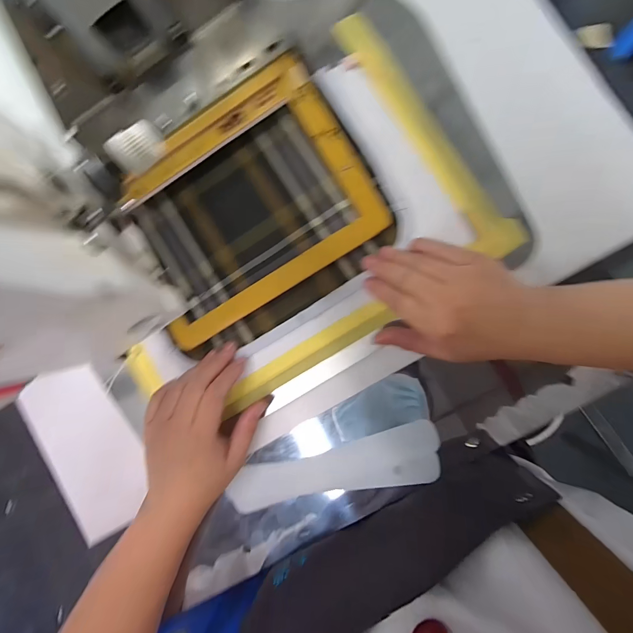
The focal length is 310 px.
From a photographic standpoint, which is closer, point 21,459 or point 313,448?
point 313,448

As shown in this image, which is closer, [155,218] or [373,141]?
[373,141]

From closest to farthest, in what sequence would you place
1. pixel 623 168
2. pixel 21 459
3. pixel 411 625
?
1. pixel 411 625
2. pixel 623 168
3. pixel 21 459

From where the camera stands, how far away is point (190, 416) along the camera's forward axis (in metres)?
0.249

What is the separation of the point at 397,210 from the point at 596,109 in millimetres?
174

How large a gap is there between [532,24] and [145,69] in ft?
1.097

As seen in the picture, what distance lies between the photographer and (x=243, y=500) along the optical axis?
0.963 ft

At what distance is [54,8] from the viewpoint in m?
0.214

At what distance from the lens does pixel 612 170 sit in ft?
0.846

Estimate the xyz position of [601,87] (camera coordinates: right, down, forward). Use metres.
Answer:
(0.229, -0.185, 0.253)

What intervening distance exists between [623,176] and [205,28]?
367 millimetres

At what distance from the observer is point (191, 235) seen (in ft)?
0.991

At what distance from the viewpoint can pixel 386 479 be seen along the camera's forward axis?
0.925 ft

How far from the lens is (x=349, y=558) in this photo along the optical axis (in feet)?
0.834

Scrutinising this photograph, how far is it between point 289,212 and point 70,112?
0.623ft

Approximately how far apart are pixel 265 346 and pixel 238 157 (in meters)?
0.180

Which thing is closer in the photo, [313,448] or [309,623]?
[309,623]

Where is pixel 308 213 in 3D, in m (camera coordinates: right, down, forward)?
(-0.008, -0.095, 0.289)

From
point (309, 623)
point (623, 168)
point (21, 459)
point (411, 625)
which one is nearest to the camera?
point (411, 625)

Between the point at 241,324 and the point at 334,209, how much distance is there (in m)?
0.136

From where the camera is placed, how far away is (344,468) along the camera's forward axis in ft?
0.948

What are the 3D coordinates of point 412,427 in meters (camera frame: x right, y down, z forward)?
(0.085, 0.098, 0.277)

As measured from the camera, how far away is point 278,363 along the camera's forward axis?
293 mm
